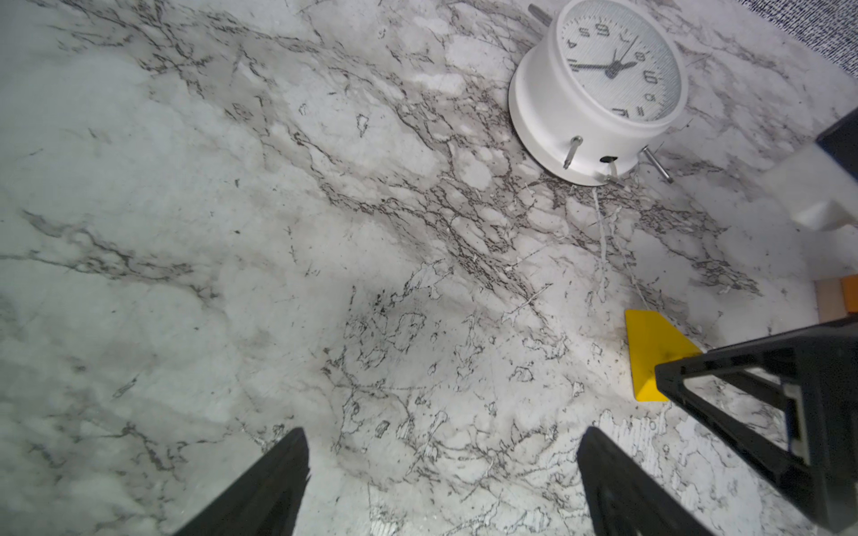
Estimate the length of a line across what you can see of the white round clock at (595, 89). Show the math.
Real span ≈ 9.2 cm
Edges: (540, 41), (651, 139)
Apparent span = sqrt((651 - 540)^2 + (139 - 41)^2) = 148 px
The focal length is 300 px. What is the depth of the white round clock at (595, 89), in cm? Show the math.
Distance from the camera = focal length * real span / apparent span = 300 * 9.2 / 148 = 18.6 cm
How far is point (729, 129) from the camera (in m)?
0.285
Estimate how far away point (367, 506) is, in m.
0.156
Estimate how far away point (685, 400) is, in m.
0.166
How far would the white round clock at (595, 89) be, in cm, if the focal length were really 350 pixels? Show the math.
Distance from the camera = focal length * real span / apparent span = 350 * 9.2 / 148 = 21.8 cm
